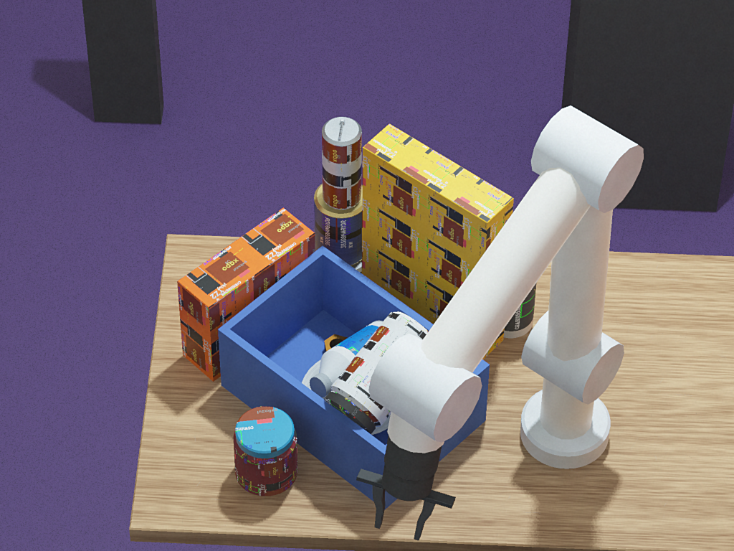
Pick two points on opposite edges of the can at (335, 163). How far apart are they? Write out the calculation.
Physical size ≈ 5.3 cm
Endpoints: (322, 163), (361, 163)
Size in pixels = 361 - 322 = 39 px
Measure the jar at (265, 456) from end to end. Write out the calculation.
Physical size ≈ 11.8 cm
Endpoints: (263, 406), (267, 496)
Size in pixels = √((267 - 263)² + (496 - 406)²) = 90 px
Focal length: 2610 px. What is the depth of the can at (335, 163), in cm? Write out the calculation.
Distance from the camera = focal length · physical size / size in pixels = 2610 · 5.3 / 39 = 354.7 cm
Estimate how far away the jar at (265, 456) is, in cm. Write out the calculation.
Distance from the camera = focal length · physical size / size in pixels = 2610 · 11.8 / 90 = 342.2 cm
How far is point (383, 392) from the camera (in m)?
3.019
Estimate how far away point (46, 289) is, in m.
4.742
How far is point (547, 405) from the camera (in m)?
3.394
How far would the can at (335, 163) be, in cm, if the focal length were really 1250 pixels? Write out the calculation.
Distance from the camera = focal length · physical size / size in pixels = 1250 · 5.3 / 39 = 169.9 cm
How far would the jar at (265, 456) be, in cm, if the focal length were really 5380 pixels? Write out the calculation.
Distance from the camera = focal length · physical size / size in pixels = 5380 · 11.8 / 90 = 705.4 cm
